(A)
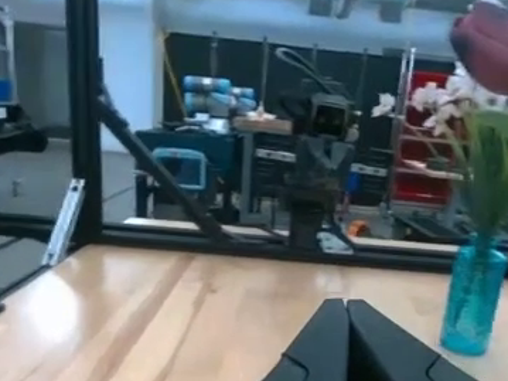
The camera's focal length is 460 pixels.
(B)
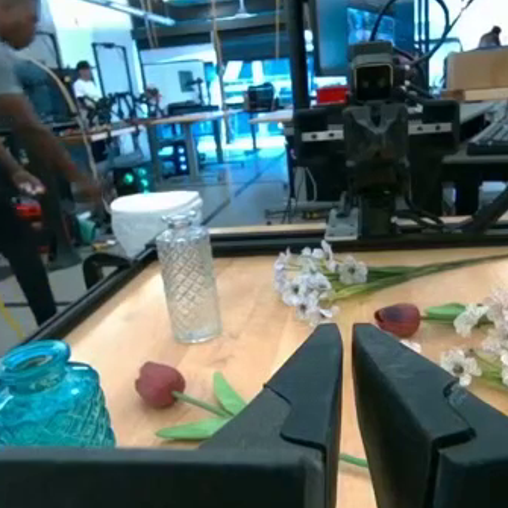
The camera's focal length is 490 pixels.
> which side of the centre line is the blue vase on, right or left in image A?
Right
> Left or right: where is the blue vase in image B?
Left
